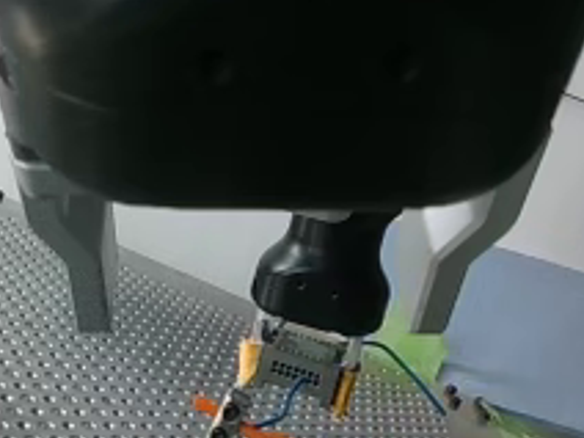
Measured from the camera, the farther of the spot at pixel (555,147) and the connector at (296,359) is the spot at pixel (555,147).
